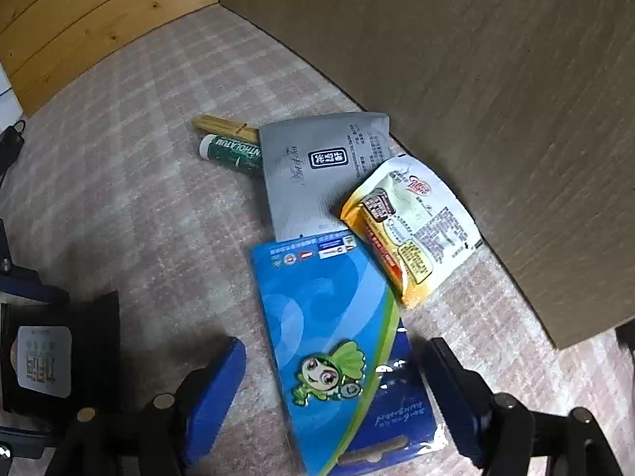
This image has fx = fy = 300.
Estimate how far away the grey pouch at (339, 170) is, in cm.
14.4
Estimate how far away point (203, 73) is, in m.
0.20
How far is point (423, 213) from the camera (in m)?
0.13
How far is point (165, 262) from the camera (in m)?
0.14
